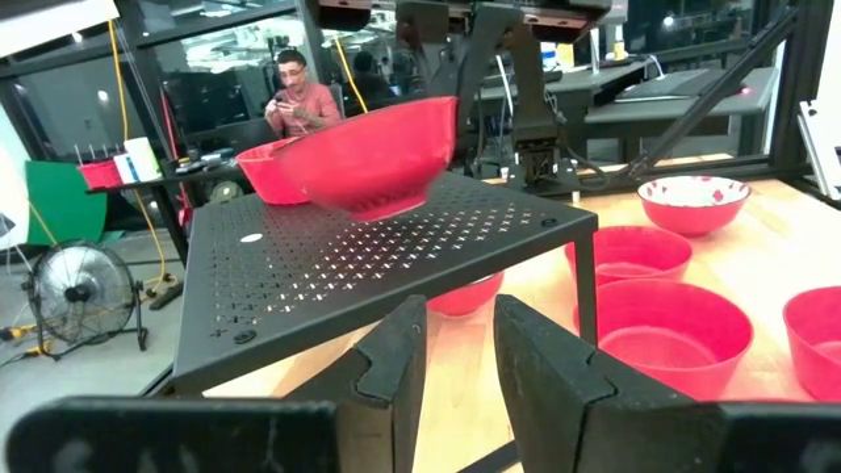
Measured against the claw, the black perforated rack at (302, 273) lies left.
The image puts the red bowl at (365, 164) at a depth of 9 inches.
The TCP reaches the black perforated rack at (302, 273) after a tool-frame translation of 3 inches left, 2 inches down and 5 inches forward.
